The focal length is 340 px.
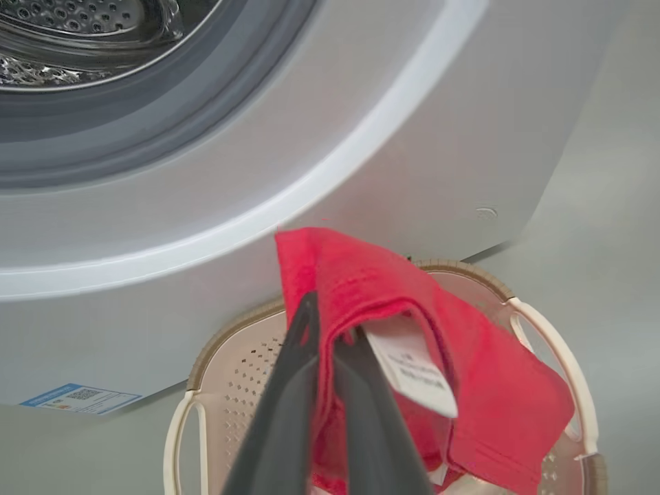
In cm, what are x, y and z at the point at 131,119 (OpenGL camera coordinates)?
(-10.2, 6.6, -17.1)

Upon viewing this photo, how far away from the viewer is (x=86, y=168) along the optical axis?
7.03 inches

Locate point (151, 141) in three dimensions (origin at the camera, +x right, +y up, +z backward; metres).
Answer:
(-0.096, 0.057, -0.180)

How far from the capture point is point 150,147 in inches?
7.14

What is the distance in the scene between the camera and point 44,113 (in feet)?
0.522

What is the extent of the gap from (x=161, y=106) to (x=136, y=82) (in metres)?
0.015

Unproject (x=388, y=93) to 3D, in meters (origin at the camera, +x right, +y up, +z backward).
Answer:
(0.034, 0.088, -0.195)

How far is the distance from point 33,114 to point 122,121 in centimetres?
4.0

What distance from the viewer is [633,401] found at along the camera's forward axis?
0.339 meters

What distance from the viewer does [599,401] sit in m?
0.338

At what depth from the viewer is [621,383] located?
348 millimetres

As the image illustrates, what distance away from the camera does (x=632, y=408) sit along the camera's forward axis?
0.335 metres

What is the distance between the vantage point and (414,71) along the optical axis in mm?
187

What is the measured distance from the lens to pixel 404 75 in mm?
188
